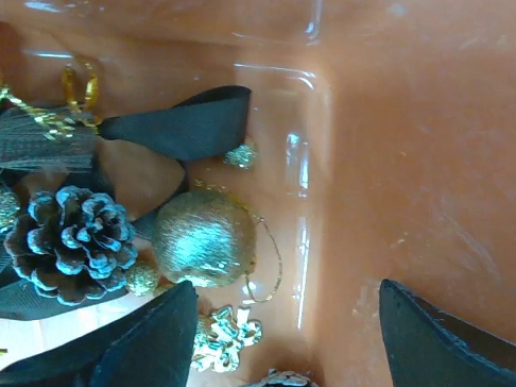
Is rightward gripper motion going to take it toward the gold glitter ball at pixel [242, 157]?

no

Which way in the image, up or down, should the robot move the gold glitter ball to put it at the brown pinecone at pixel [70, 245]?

down

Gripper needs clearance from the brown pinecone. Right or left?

right

